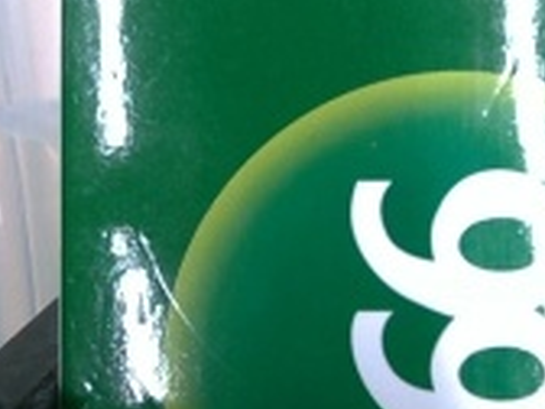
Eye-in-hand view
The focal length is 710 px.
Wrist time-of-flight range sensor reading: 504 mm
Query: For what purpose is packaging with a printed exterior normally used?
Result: Holding and protecting a product.
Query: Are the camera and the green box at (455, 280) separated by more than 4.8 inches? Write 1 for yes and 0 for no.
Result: 0
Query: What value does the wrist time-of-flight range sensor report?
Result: The wrist time-of-flight range sensor reports 504 mm.
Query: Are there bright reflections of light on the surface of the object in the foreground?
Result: Yes, there are.
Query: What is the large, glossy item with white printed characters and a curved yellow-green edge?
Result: It appears to be a glossy green box or similar package.
